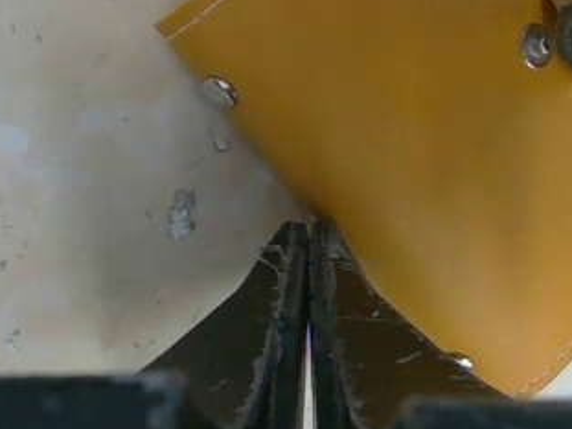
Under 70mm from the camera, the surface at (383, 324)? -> No.
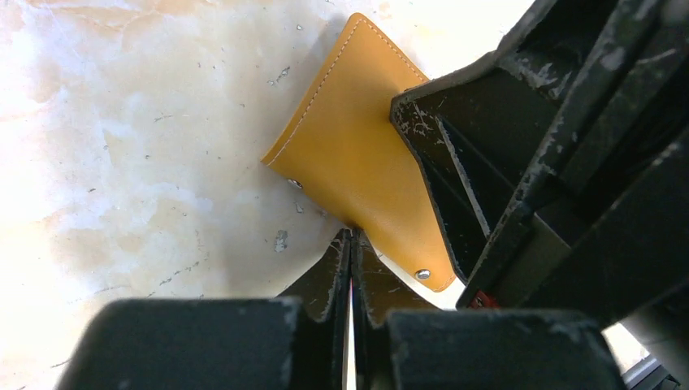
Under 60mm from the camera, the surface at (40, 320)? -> No.
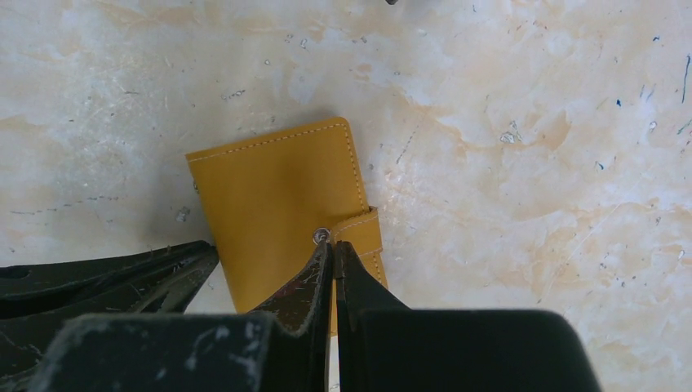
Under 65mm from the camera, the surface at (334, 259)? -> No.
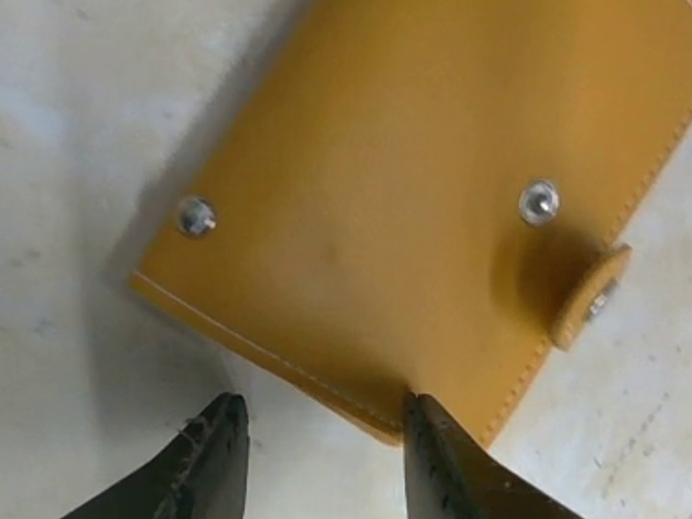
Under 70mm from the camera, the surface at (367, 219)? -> No.
